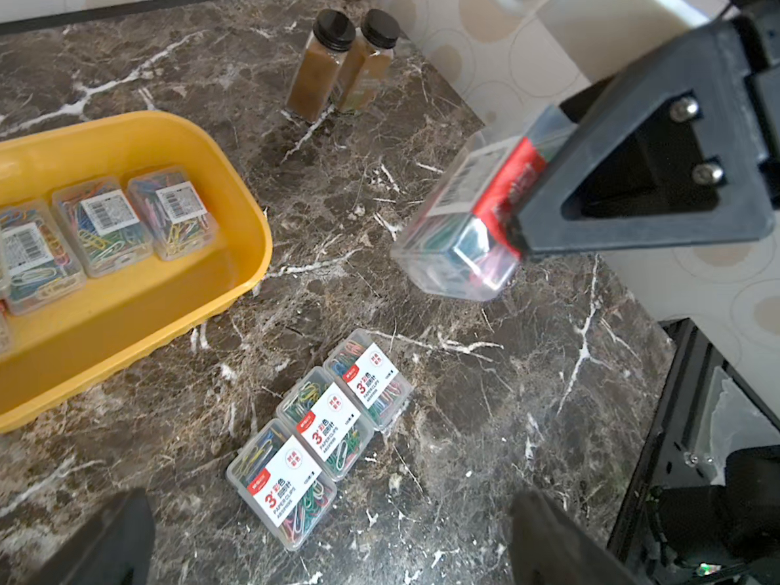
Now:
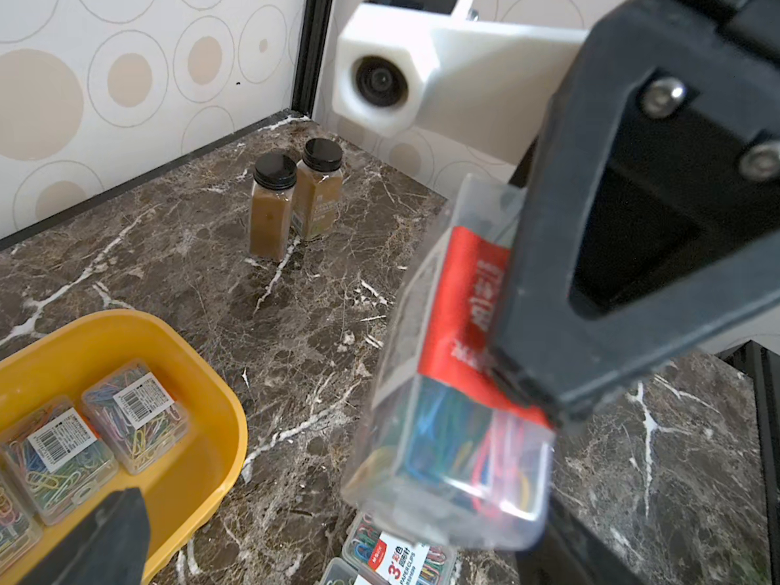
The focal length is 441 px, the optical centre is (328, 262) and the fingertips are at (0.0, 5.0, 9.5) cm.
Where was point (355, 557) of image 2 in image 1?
[332, 371]
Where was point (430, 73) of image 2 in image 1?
out of view
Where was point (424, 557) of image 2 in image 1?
[385, 386]
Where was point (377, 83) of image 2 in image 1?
out of view
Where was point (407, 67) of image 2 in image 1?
out of view
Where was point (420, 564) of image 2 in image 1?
[381, 389]
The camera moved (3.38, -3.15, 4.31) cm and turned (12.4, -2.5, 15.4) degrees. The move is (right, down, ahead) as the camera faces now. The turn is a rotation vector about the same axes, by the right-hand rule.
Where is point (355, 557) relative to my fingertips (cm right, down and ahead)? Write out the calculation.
Same point in image 1: (332, 371)
Lens distortion: small, but non-square pixels can throw off triangulation
Depth by eye ≈ 29.7 cm
Right of the camera ≈ 1.8 cm
Down from the camera ≈ 18.7 cm
From the fingertips = (right, down, depth) − fingertips = (1.8, 18.7, 29.7) − (0.0, 5.0, 9.5) = (1.8, 13.7, 20.2) cm
Between the fingers? no
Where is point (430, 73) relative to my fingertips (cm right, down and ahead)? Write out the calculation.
Same point in image 1: out of view, so can't triangulate
Depth by eye ≈ 14.5 cm
Right of the camera ≈ 3.4 cm
Down from the camera ≈ -5.8 cm
From the fingertips = (right, down, depth) − fingertips = (3.4, -5.8, 14.5) − (0.0, 5.0, 9.5) = (3.4, -10.8, 5.0) cm
Between the fingers? no
